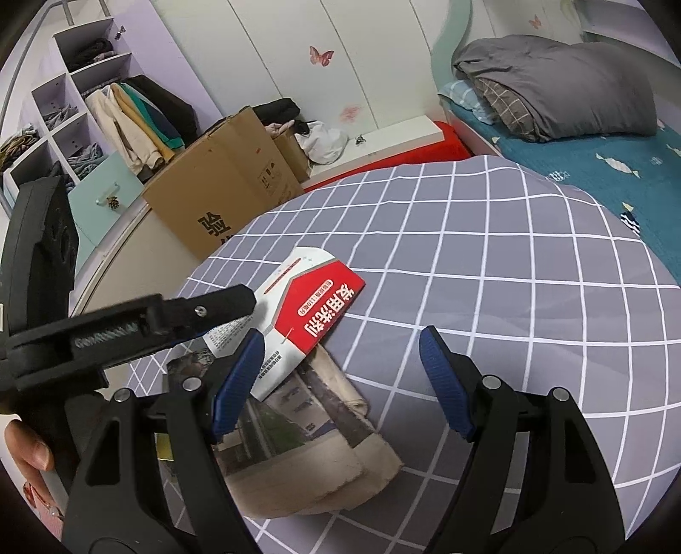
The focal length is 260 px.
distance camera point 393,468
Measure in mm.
It's roughly 97 millimetres from the lens.
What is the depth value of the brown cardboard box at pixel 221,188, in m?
Somewhere near 0.782 metres.
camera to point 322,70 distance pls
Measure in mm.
It's 1078 millimetres away.
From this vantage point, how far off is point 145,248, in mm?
It's about 801 millimetres away.
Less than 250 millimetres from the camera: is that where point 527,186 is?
Yes
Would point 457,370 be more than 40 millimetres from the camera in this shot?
Yes
